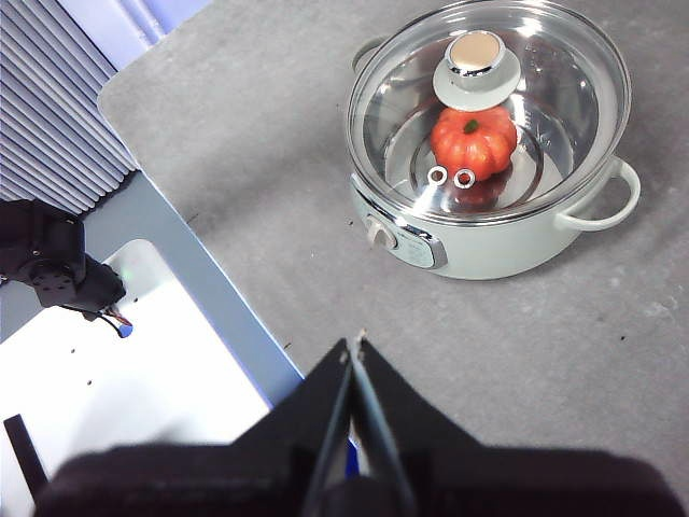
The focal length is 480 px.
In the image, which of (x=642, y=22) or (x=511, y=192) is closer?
(x=511, y=192)

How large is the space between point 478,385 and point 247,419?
235mm

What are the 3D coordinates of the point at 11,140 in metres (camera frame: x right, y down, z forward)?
(-0.946, -0.323, 1.346)

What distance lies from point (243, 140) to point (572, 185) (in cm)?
43.1

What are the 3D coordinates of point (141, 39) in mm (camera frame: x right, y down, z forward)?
(-573, -590, 1322)

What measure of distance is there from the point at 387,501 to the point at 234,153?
0.62 meters

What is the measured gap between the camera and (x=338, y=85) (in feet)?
2.16

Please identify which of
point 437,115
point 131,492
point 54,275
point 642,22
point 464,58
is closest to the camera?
point 131,492

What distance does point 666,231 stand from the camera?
0.48m

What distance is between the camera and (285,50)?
0.71 meters

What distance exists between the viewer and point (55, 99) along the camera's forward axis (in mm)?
1347

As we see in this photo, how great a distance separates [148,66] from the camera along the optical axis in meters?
0.76

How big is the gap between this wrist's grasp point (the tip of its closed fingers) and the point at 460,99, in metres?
0.32

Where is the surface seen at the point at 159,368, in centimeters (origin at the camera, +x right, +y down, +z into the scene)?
(-21.4, 12.4, 54.1)

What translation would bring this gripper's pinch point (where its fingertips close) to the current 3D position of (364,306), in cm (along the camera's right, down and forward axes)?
(1.2, 2.8, 38.8)

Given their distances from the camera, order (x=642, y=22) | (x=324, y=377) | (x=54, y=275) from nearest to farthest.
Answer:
(x=324, y=377), (x=54, y=275), (x=642, y=22)

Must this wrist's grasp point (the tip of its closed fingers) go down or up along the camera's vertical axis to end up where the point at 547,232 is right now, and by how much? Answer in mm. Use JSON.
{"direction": "up", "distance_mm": 47}

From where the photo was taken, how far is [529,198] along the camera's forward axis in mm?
494

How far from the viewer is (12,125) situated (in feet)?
4.34

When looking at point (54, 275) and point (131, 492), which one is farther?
point (54, 275)

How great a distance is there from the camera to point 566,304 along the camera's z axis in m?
0.47

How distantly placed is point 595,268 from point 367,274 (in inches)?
9.06

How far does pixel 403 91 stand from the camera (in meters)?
0.51

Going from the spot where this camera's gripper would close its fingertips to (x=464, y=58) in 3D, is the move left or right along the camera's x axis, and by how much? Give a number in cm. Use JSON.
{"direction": "right", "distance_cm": 8.8}

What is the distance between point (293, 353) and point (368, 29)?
0.47m

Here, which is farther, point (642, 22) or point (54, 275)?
point (642, 22)

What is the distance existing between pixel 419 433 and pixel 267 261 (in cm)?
50.1
